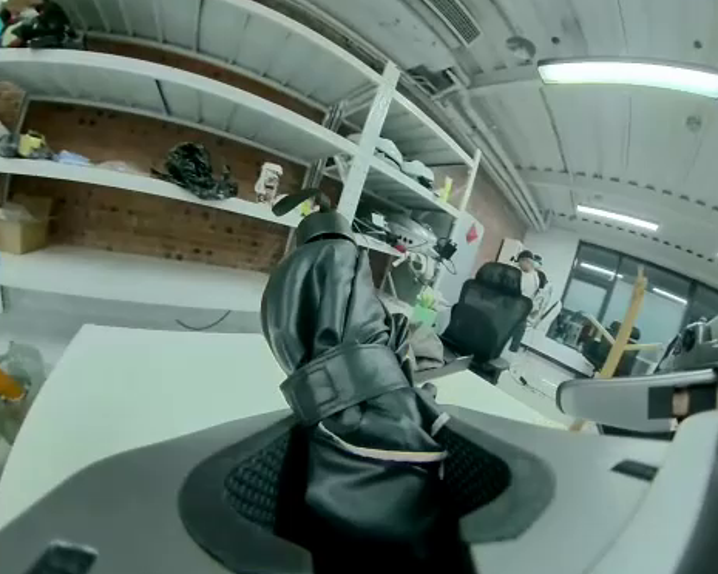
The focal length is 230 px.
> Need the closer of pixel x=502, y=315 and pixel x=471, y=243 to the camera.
pixel x=502, y=315
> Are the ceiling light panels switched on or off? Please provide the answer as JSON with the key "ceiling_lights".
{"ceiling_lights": "on"}
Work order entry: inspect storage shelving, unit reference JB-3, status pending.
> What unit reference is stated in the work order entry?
JB-3
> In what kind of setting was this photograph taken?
An indoor workshop or laboratory
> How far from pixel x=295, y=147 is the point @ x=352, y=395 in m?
1.48m
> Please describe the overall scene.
The view shows an indoor workspace with a black, leather-like covered object in the foreground above a pale work surface. White shelves holding assorted items stand against a brick-patterned wall on the left. A black office chair, a person and dark-framed windows are visible in the background on the right.
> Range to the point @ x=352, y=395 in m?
0.08m
